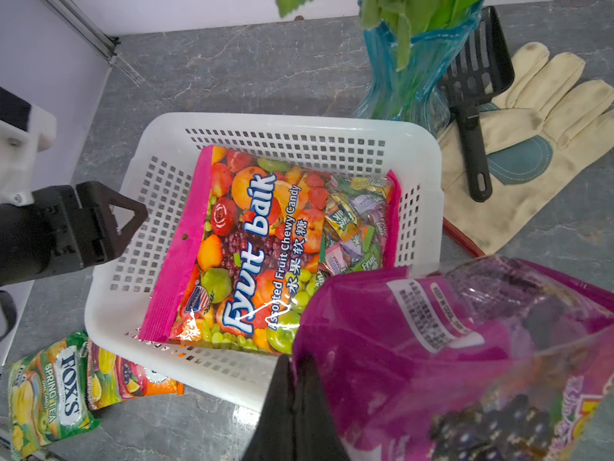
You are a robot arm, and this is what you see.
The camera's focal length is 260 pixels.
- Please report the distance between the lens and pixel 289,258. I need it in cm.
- 25.8 centimeters
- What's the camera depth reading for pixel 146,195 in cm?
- 29.9 centimeters
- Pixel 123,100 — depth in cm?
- 47.1 centimeters
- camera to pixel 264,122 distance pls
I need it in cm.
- 27.8 centimeters
